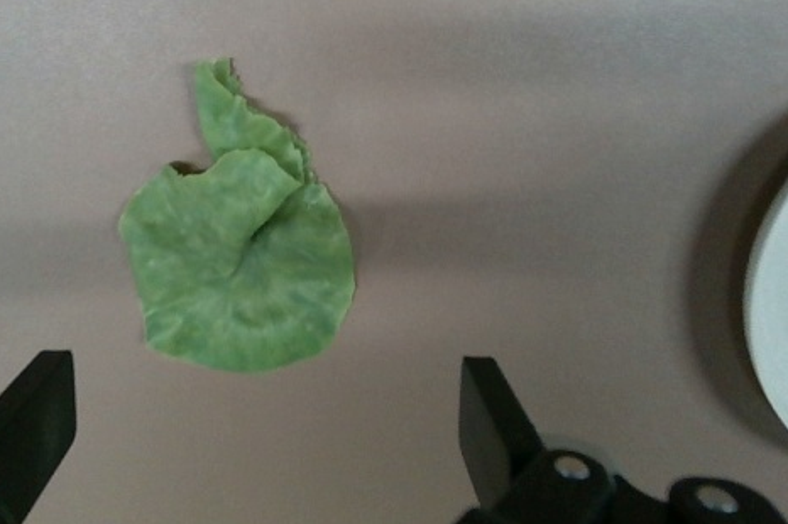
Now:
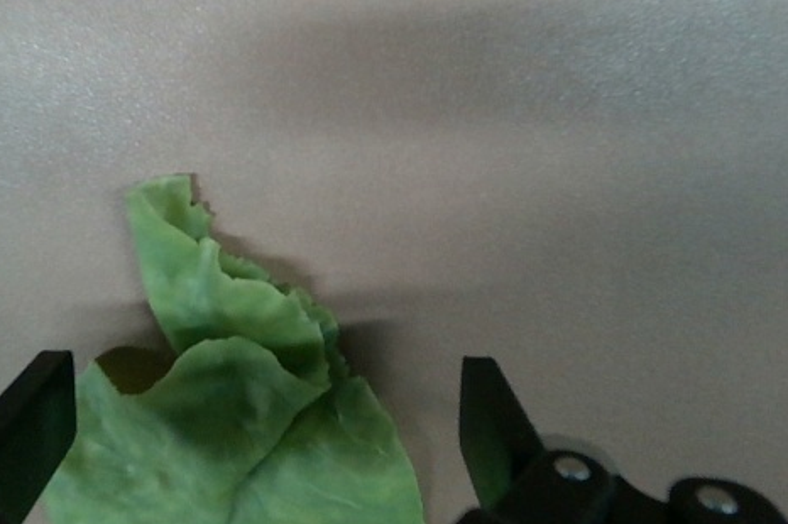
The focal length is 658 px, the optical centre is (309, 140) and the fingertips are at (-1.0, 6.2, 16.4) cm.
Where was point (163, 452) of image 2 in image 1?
[203, 220]
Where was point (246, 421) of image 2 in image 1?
[255, 198]
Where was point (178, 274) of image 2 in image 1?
[220, 115]
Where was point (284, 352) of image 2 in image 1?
[280, 161]
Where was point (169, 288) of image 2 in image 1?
[214, 123]
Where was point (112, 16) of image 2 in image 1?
out of view
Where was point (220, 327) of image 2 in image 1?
[244, 144]
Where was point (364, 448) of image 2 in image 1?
[321, 223]
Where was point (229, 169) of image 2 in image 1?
[252, 57]
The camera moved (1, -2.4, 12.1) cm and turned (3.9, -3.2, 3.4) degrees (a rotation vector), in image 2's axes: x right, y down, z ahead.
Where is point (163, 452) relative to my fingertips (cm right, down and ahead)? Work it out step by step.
Match in image 1: (203, 220)
Lens distortion: small
Corrected for the turn = (203, 220) rotated by (-3.9, 3.2, -3.4) degrees = (246, 270)
Parallax in y = 270 - 452 = -182 px
Pixels from centre = 270 - 140 = 130 px
Depth = (focal length · move down - pixels from centre · move ahead) / parallax = (658 · (-2.4) - 130 · 12.1) / (-182) = (-1579.2 - 1573) / (-182) = -3152.2 / (-182) = 17.3 cm
Right of the camera = (x - centre x) · depth / focal length = (163 - 309) · 17.3 / 658 = -3.8 cm
Down from the camera = (y - centre y) · depth / focal length = (452 - 140) · 17.3 / 658 = 8.2 cm
Offset = (right, down, depth) - fingertips = (-3.8, 8.2, 17.3) - (-1.0, 6.2, 16.4) = (-2.8, 2.0, 0.9) cm
Between the fingers? no
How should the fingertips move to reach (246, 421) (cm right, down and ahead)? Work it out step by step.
Match in image 1: (255, 198)
Lens distortion: small
Corrected for the turn = (255, 198) rotated by (-3.9, 3.2, -3.4) degrees = (296, 245)
Parallax in y = 245 - 421 = -176 px
Pixels from centre = 245 - 140 = 105 px
Depth = (focal length · move down - pixels from centre · move ahead) / parallax = (658 · (-2.4) - 105 · 12.1) / (-176) = (-1579.2 - 1270.5) / (-176) = -2849.7 / (-176) = 16.2 cm
Right of the camera = (x - centre x) · depth / focal length = (246 - 309) · 16.2 / 658 = -1.6 cm
Down from the camera = (y - centre y) · depth / focal length = (421 - 140) · 16.2 / 658 = 6.9 cm
Offset = (right, down, depth) - fingertips = (-1.6, 6.9, 16.2) - (-1.0, 6.2, 16.4) = (-0.6, 0.7, -0.2) cm
Between the fingers? yes
